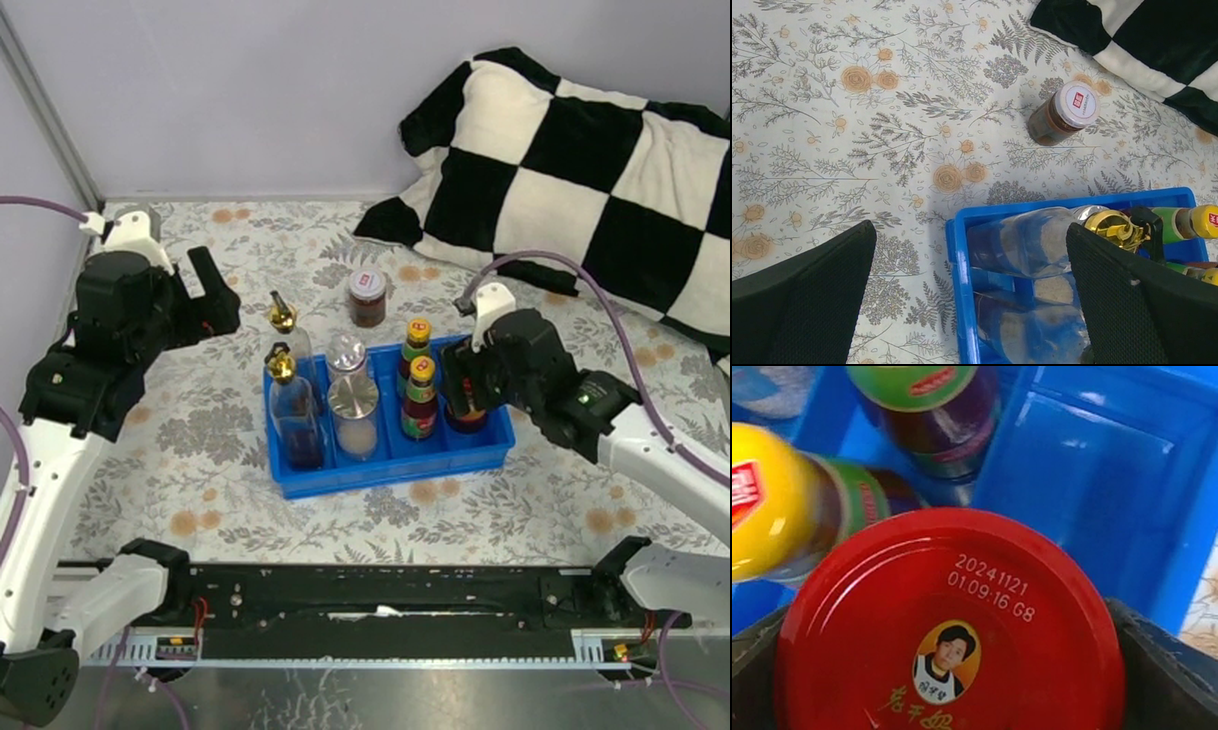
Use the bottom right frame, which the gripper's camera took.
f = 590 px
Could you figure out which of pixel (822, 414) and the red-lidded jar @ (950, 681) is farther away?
pixel (822, 414)
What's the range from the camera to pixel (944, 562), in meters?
0.11
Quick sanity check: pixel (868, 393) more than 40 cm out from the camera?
No
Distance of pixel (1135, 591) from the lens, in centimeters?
26
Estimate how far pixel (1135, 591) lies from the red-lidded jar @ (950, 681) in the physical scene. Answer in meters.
0.17
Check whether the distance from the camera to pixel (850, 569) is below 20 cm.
Yes
